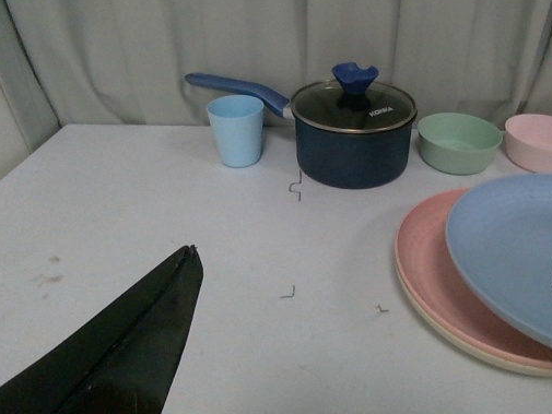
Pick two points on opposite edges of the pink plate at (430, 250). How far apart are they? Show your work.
Real span ≈ 18.7 cm
Edges: (414, 208), (523, 373)
Span in pixels = sqrt((523 - 414)^2 + (373 - 208)^2) = 198 px
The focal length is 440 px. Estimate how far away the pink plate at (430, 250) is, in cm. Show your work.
Distance = focal length * real span / span in pixels = 440 * 18.7 / 198 = 41.6 cm
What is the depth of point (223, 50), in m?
0.623
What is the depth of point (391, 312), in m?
0.400
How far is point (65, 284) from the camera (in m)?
0.427
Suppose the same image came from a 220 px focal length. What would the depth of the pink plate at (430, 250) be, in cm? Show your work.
Distance = focal length * real span / span in pixels = 220 * 18.7 / 198 = 20.8 cm
